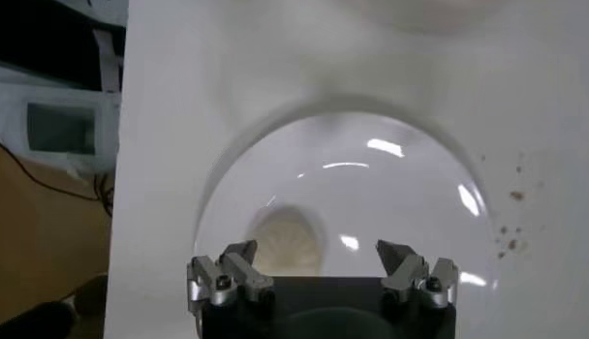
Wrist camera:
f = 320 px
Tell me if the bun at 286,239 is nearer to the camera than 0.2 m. no
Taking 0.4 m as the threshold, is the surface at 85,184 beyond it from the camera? yes
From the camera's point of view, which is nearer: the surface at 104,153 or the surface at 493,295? the surface at 493,295
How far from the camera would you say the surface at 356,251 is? 0.340 m
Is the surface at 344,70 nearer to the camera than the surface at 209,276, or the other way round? the surface at 209,276
